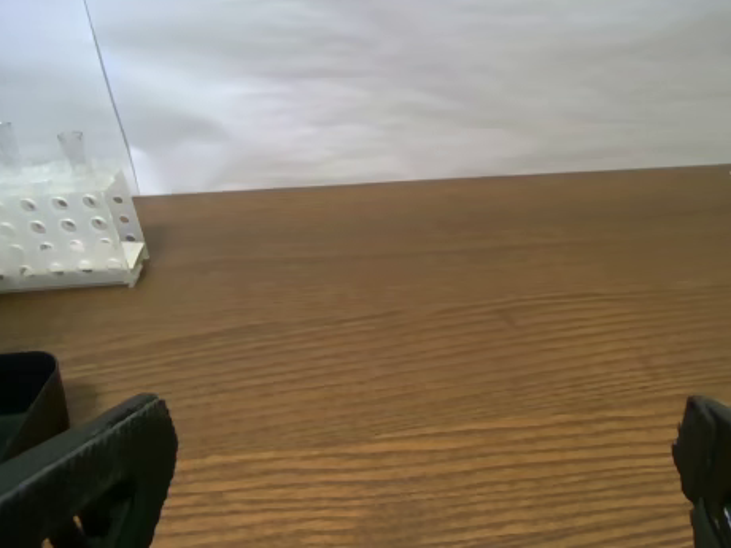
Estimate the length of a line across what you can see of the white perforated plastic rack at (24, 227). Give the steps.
Actual span ≈ 9.7 cm
Edges: (26, 167), (33, 288)
Span in the image = √((33 - 26)² + (288 - 167)²) = 121 px
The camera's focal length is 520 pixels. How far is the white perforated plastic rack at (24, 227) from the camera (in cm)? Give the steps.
Distance = focal length · actual span / span in the image = 520 · 9.7 / 121 = 41.7 cm
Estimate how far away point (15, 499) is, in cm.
6.3
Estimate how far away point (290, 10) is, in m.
0.52
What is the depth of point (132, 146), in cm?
56.2
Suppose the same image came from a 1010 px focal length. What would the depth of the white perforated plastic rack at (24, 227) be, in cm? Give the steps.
Distance = focal length · actual span / span in the image = 1010 · 9.7 / 121 = 81.0 cm
